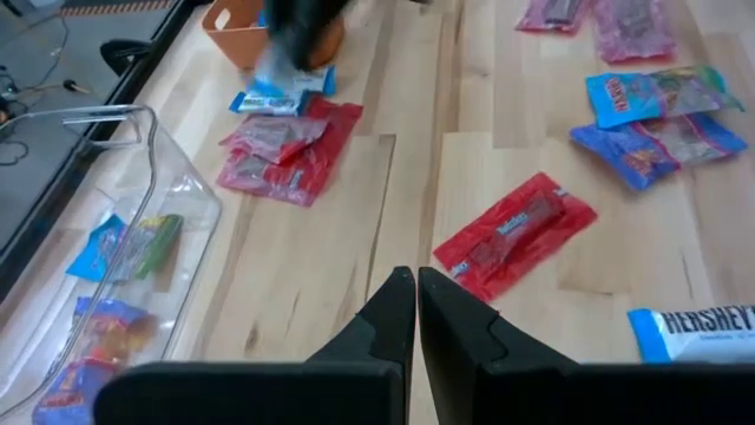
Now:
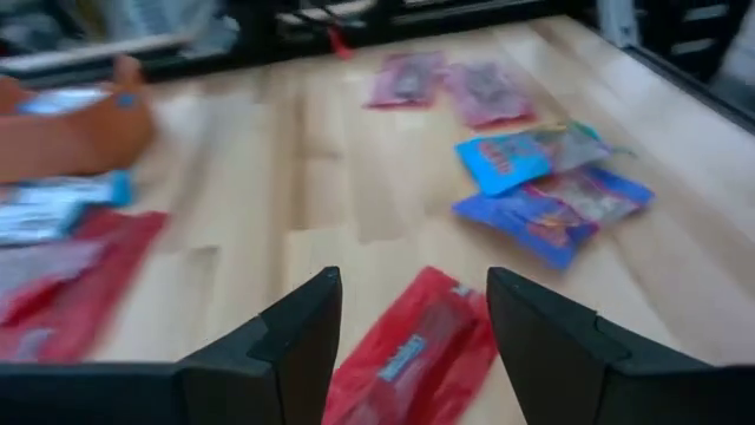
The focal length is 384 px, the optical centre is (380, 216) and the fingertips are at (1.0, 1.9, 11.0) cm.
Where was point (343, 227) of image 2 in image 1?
[484, 133]
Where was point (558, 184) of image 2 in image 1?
[664, 127]
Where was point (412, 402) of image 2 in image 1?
[513, 248]
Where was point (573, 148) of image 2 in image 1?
[691, 96]
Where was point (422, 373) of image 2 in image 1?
[523, 234]
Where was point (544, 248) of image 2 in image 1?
[629, 175]
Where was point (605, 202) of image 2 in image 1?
[698, 147]
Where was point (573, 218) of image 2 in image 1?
[662, 157]
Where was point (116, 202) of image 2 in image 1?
[325, 92]
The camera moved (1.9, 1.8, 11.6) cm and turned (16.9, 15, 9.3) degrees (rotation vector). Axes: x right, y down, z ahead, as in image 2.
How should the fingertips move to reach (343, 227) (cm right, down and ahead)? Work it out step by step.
In image 1: (484, 133)
Lens distortion: small
With the camera's turn undone = (484, 133) rotated by (-16.9, -15, -9.3) degrees = (375, 242)
Parallax in x = 375 − 343 = 32 px
Pixels from centre = 375 − 380 = -5 px
Depth = (focal length × move right − pixels from centre × move ahead) / parallax = (384 × 1.9 − (-5) × 11.6) / 32 = (729.6 − (-58)) / 32 = 787.6 / 32 = 24.6 cm
Right of the camera = (x − centre x) × depth / focal length = (343 − 380) × 24.6 / 384 = -2.4 cm
Down from the camera = (y − centre y) × depth / focal length = (227 − 216) × 24.6 / 384 = 0.7 cm
Offset = (right, down, depth) − fingertips = (-2.4, 0.7, 24.6) − (1.0, 1.9, 11.0) = (-3.4, -1.2, 13.6) cm
Between the fingers? no
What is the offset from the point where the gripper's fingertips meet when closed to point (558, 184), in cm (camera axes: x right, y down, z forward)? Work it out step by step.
In image 1: (664, 127)
Lens distortion: small
With the camera's turn undone = (664, 127) rotated by (-16.9, -15, -9.3) degrees = (519, 216)
Parallax in x = 519 − 558 = -39 px
Pixels from centre = 519 − 380 = 139 px
Depth = (focal length × move right − pixels from centre × move ahead) / parallax = (384 × 1.9 − 139 × 11.6) / (-39) = (729.6 − 1612.4) / (-39) = -882.8 / (-39) = 22.6 cm
Right of the camera = (x − centre x) × depth / focal length = (558 − 380) × 22.6 / 384 = 10.5 cm
Down from the camera = (y − centre y) × depth / focal length = (184 − 216) × 22.6 / 384 = -1.9 cm
Offset = (right, down, depth) − fingertips = (10.5, -1.9, 22.6) − (1.0, 1.9, 11.0) = (9.5, -3.8, 11.6) cm
Between the fingers? no
